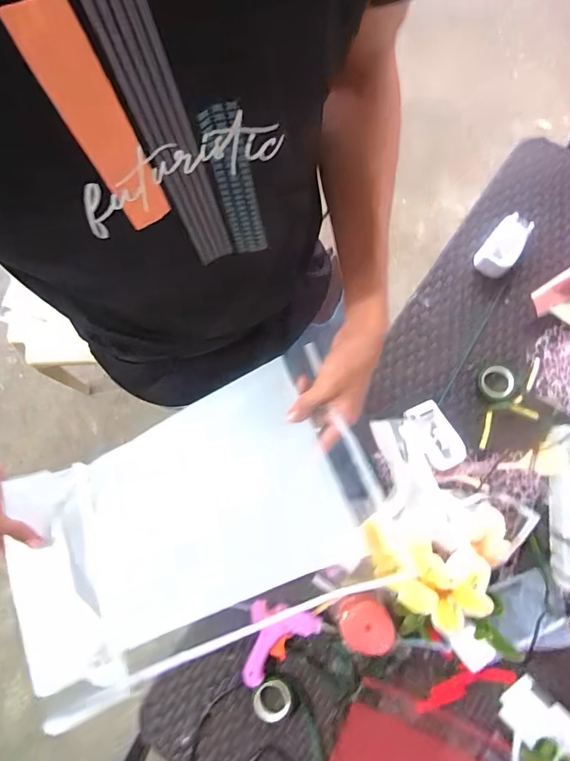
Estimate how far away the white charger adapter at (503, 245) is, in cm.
71.5
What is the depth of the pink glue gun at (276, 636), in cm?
64.3
